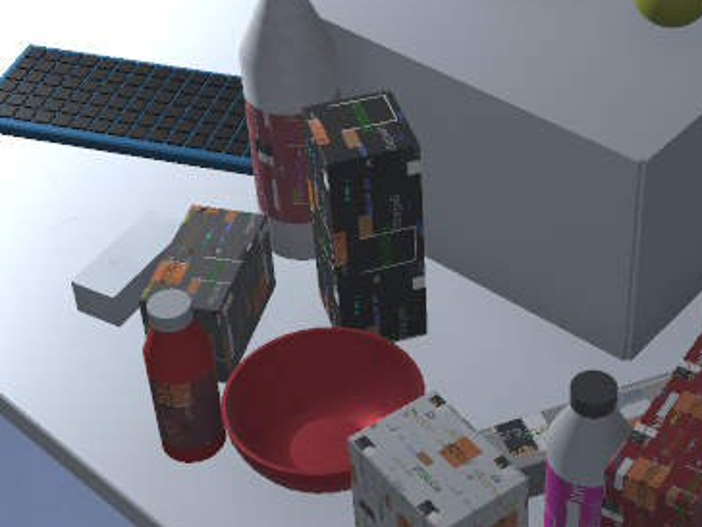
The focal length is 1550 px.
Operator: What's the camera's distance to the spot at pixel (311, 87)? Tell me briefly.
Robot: It's 1206 mm away.
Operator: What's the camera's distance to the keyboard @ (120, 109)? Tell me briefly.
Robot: It's 1470 mm away.
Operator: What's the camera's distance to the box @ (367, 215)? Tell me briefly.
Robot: It's 1143 mm away.
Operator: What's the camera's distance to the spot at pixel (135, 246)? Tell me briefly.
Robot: It's 1293 mm away.
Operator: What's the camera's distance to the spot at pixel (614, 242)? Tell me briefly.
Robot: It's 1136 mm away.
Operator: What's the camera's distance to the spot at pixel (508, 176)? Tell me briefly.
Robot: It's 1180 mm away.
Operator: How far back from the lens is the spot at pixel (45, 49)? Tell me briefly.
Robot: Roughly 1551 mm.
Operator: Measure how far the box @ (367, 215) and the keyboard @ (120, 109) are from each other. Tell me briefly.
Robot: I'd say 412 mm.
